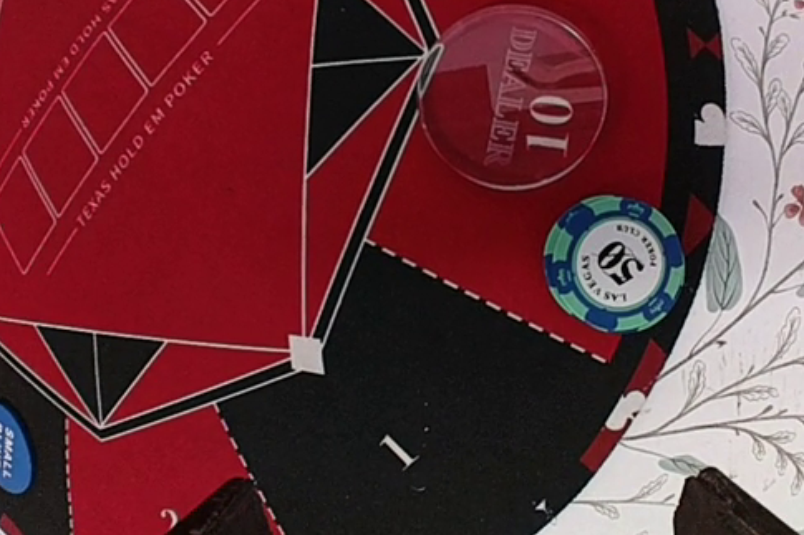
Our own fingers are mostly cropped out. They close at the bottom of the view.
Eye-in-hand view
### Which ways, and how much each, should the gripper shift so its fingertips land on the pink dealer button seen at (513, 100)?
right: 14 millimetres, up: 47 millimetres, forward: 111 millimetres

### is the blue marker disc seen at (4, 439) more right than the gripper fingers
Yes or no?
no

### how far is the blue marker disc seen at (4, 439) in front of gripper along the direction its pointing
~74 millimetres

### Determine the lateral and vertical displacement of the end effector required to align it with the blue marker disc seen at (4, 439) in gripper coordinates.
left: 230 millimetres, down: 97 millimetres

